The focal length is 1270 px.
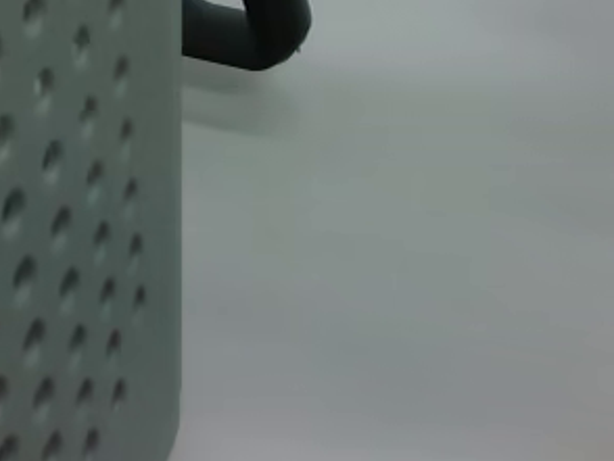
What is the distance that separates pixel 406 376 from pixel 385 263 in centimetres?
3.4

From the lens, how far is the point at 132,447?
0.203 metres

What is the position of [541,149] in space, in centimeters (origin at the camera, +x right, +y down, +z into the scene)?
(5.8, -2.0, 31.8)

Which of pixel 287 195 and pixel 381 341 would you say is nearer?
pixel 381 341

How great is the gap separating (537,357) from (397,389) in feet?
0.098

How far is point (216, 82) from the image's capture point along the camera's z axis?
1.117 feet

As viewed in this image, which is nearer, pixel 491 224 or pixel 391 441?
pixel 391 441

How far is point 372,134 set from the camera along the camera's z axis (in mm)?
323

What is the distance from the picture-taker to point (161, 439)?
221mm

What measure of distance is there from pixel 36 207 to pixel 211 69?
202 mm

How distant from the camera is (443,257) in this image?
28.7 centimetres

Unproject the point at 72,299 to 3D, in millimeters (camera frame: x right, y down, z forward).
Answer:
(-30, 9, 164)

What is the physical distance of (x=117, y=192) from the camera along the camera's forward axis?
0.172m

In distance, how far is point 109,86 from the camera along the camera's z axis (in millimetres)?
161

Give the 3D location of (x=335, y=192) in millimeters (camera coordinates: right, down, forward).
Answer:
(7, -9, 305)

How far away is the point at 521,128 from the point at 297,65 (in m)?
0.063

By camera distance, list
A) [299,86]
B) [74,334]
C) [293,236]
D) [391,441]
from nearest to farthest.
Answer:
[74,334] → [391,441] → [293,236] → [299,86]

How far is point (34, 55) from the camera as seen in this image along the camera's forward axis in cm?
13.8

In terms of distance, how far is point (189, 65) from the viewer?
347mm

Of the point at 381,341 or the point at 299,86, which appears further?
the point at 299,86

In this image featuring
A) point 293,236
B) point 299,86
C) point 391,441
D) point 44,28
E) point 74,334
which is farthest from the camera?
point 299,86

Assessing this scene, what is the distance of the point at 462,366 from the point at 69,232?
12.3 cm

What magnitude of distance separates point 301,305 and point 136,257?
9.4 centimetres
